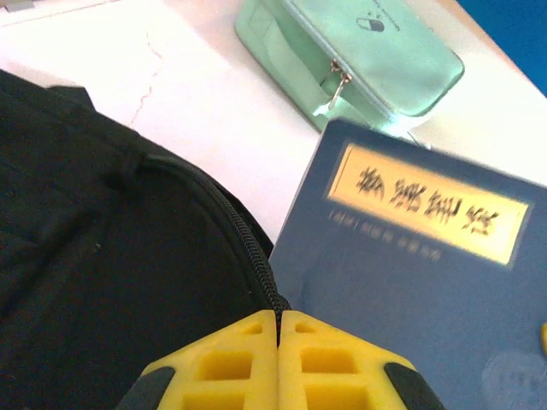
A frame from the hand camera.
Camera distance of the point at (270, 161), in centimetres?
36.5 cm
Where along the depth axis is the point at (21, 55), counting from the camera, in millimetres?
301 mm
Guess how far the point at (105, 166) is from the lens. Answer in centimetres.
21.9 cm
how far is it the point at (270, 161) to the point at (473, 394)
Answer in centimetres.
27.1 cm
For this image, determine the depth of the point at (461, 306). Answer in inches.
6.1 in
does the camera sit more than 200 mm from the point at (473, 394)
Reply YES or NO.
NO
